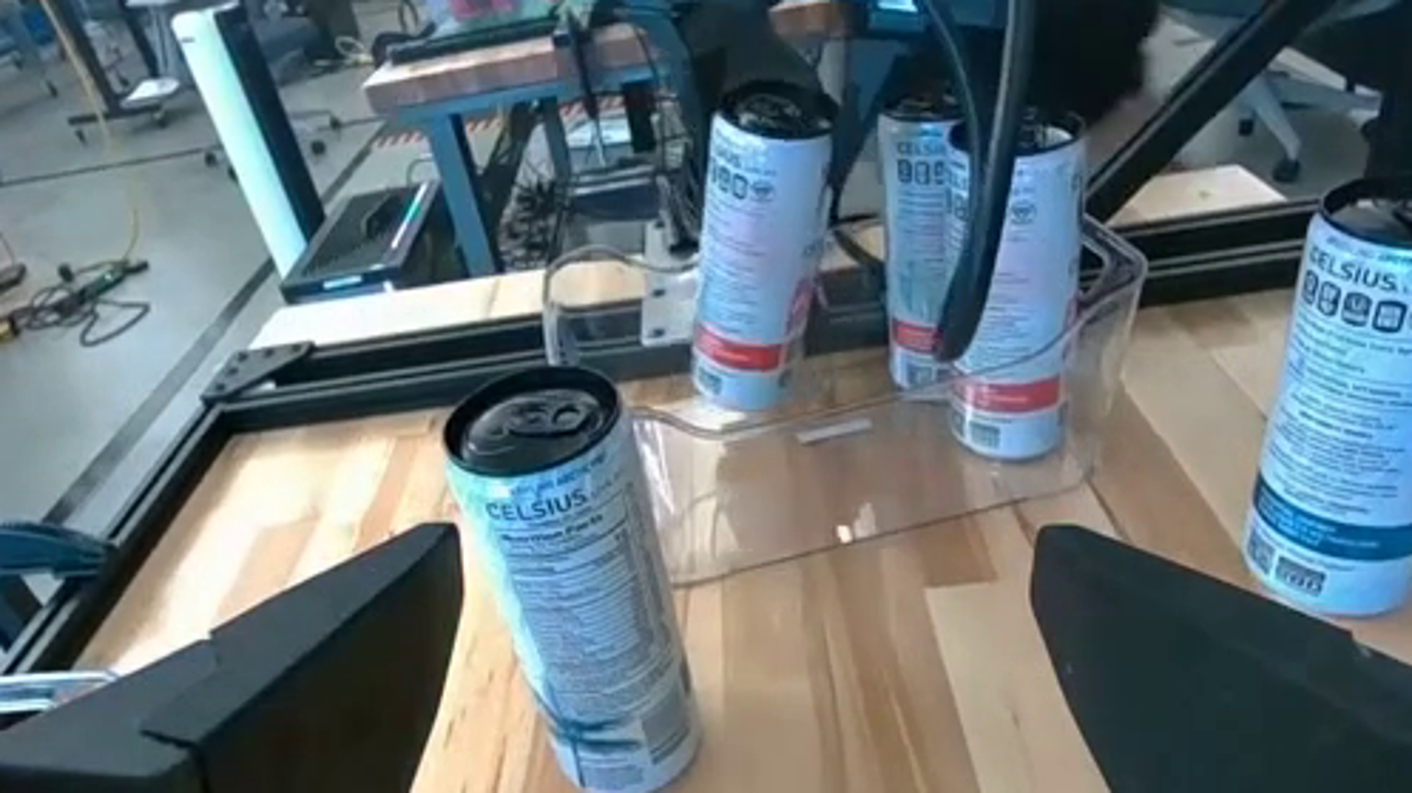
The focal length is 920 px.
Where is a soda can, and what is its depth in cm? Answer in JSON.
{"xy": [774, 120], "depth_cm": 38.8}
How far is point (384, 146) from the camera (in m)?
3.46
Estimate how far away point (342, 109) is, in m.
3.70
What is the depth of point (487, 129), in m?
1.84
